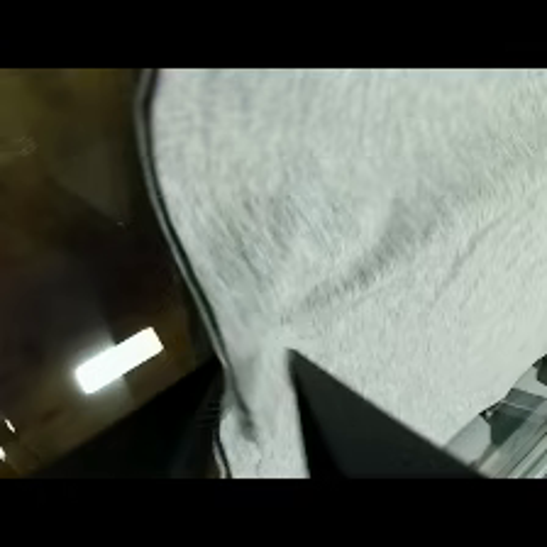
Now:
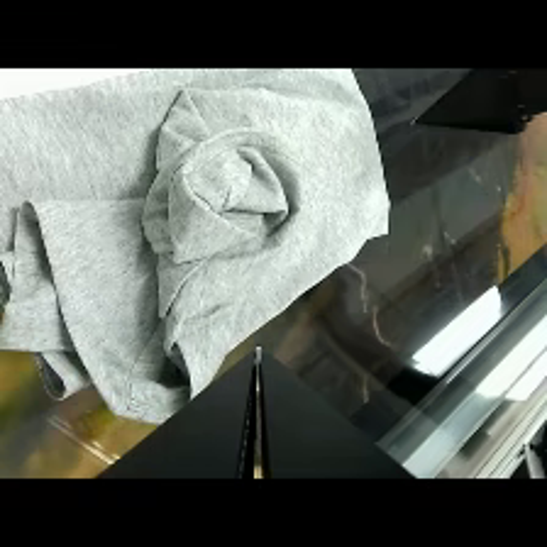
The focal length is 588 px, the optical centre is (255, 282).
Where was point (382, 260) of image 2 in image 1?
out of view
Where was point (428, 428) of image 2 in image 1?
out of view
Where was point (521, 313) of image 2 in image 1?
out of view
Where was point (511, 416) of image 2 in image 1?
out of view
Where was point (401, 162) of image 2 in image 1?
out of view
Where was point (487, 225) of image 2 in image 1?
out of view
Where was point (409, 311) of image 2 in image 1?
out of view
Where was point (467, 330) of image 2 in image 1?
out of view
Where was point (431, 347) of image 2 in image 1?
out of view
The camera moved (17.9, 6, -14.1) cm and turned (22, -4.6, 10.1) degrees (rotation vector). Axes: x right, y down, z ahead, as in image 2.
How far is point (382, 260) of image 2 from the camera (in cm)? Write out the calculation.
Same point in image 1: out of view, so can't triangulate
Depth by eye ≈ 54.4 cm
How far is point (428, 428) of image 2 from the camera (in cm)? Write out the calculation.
Same point in image 1: out of view, so can't triangulate
Depth by eye ≈ 60.4 cm
